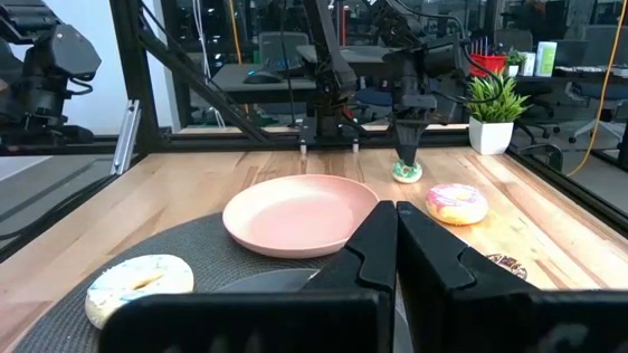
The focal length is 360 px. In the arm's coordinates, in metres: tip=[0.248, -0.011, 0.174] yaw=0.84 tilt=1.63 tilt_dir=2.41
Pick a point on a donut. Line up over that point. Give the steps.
Donut: at (148, 275)
Spot straight below the gripper: below the image
Offset right in the image ≈ -0.209 m
Offset up in the image ≈ 0.184 m
Image right, in the arm's axes = (cos(yaw), sin(yaw)) = (cos(0.84), sin(0.84)) = (0.667, 0.745)
Image up, in the arm's axes = (-sin(yaw), cos(yaw)) = (-0.745, 0.667)
Move = offset right * image right + offset up * image up = -0.209 * (0.667, 0.745) + 0.184 * (-0.745, 0.667) = (-0.276, -0.033) m
Goal = tip + move = (0.248, -0.011) + (-0.276, -0.033) = (-0.028, -0.044) m
Distance to move = sqrt((-0.276)^2 + (-0.033)^2) = 0.278 m
Lined up before moving (within 0.02 m)? 0.278 >= 0.02, so no
